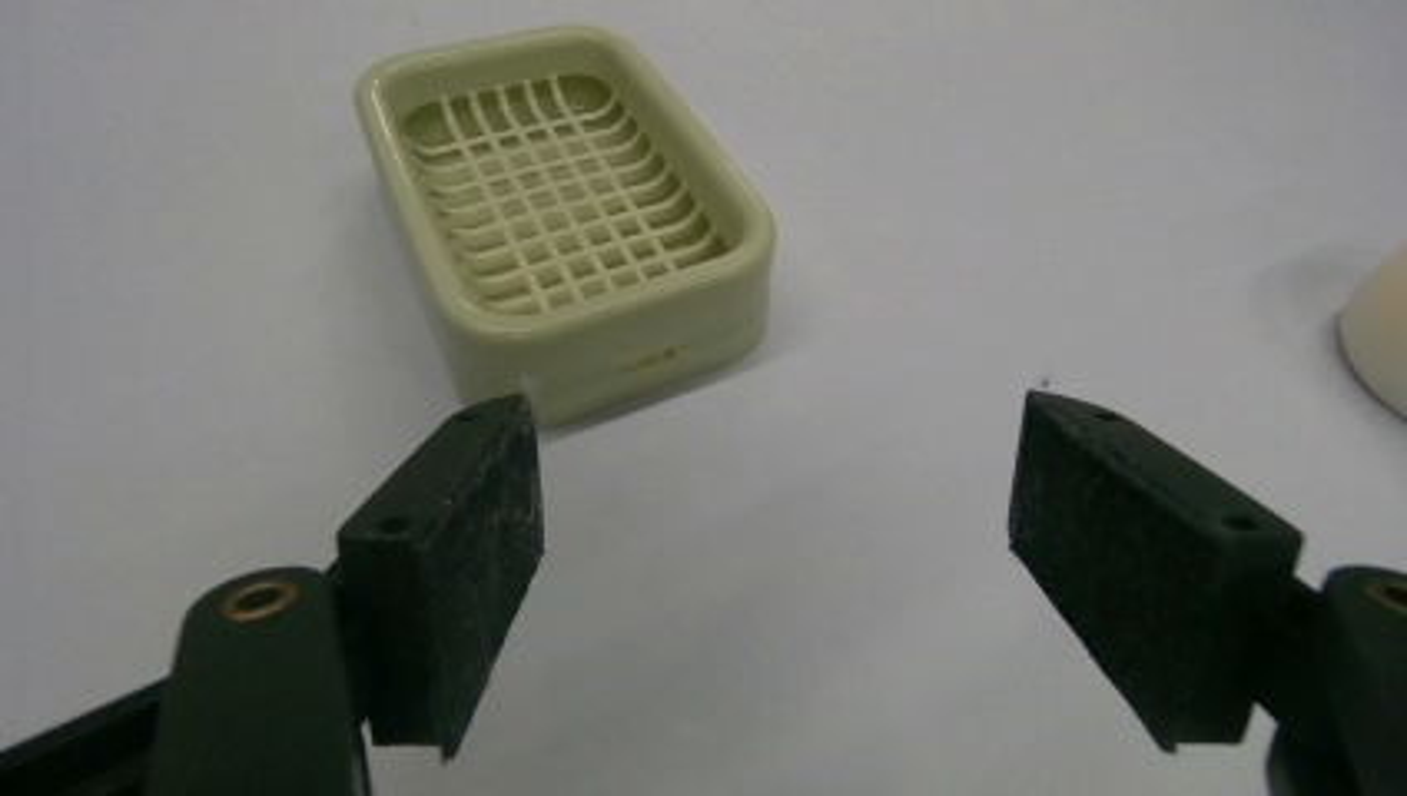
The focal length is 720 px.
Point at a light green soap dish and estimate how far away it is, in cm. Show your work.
Pixel: (589, 230)
Edge pixels: (414, 263), (721, 155)
Size in pixels = √((721 - 414)² + (263 - 155)²) = 325 px
True size ≈ 8.3 cm
Depth = focal length × true size / size in pixels = 720 × 8.3 / 325 = 18.4 cm
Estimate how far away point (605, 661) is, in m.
0.145
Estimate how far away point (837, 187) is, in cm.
24.1
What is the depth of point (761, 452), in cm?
17.7
